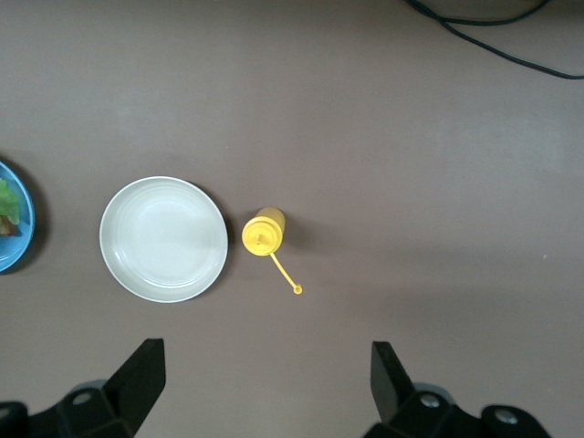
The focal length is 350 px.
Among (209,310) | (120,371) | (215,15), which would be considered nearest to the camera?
(120,371)

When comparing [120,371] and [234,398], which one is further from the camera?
[234,398]

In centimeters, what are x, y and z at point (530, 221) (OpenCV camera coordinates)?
(37.2, 0.1, 55.1)

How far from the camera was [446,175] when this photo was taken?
543 millimetres

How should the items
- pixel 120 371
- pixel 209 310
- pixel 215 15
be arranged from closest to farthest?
pixel 120 371 → pixel 215 15 → pixel 209 310

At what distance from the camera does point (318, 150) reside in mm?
541

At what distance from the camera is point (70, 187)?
0.56 m

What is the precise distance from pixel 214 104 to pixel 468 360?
584mm

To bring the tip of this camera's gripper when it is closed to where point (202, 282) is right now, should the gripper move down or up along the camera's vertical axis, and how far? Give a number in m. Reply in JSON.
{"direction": "down", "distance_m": 0.038}

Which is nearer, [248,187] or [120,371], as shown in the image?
[120,371]

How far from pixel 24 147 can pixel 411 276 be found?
645 millimetres

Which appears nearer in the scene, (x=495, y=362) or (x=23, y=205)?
(x=23, y=205)

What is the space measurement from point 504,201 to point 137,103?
586 mm

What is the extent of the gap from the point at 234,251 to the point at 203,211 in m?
0.08

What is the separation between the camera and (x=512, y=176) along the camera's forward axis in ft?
1.78

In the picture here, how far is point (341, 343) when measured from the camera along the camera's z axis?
0.58 metres

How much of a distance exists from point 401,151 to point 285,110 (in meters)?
0.19

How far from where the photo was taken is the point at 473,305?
0.57 m

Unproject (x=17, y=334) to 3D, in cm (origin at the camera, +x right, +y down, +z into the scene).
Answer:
(-46.7, 19.2, 59.1)

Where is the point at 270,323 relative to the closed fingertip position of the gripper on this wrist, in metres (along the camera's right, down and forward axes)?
(-0.028, 0.110, 0.418)

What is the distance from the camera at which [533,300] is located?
0.57m

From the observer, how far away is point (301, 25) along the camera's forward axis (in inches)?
20.32

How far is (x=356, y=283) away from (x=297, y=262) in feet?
0.33

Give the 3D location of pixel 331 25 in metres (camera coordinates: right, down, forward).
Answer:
(0.055, -0.287, 0.516)

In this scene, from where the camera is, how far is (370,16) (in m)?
0.51

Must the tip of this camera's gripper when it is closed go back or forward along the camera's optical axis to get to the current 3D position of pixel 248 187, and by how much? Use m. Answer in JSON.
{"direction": "forward", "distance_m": 0.387}

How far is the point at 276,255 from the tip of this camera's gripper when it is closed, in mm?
402
